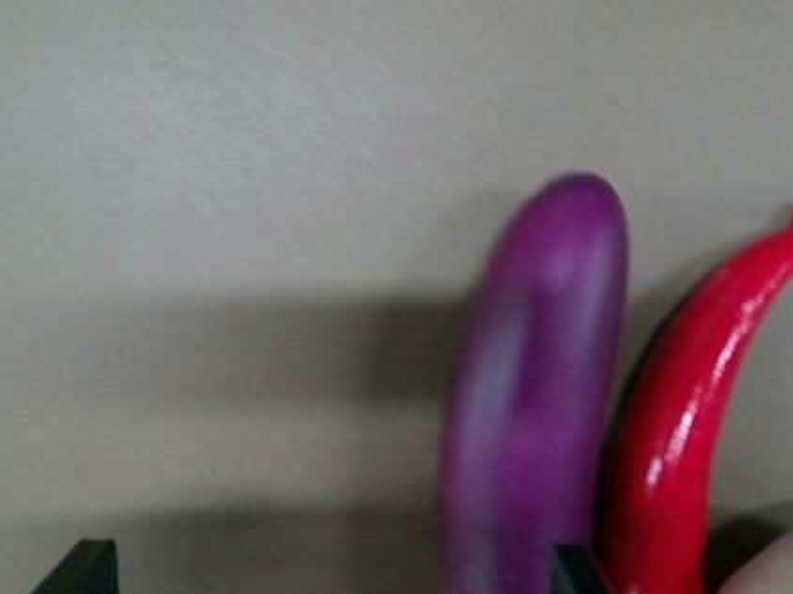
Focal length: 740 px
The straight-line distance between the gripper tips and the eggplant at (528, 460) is 5.1 cm.
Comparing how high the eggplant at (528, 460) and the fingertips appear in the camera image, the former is higher.
